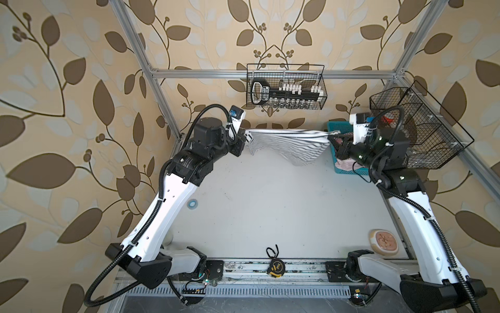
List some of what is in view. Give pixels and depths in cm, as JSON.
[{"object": "aluminium frame back bar", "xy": [151, 74], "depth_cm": 92.8}]
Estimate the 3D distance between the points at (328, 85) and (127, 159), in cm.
100.9
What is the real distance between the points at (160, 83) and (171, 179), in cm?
76.6
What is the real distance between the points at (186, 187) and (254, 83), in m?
0.562
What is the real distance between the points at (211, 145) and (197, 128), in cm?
5.3
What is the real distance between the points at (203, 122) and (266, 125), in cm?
77.4
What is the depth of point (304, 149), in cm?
74.6
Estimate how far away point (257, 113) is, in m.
1.141
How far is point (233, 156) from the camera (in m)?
0.598
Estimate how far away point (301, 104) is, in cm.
89.3
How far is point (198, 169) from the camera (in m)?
0.438
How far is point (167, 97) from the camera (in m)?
1.064
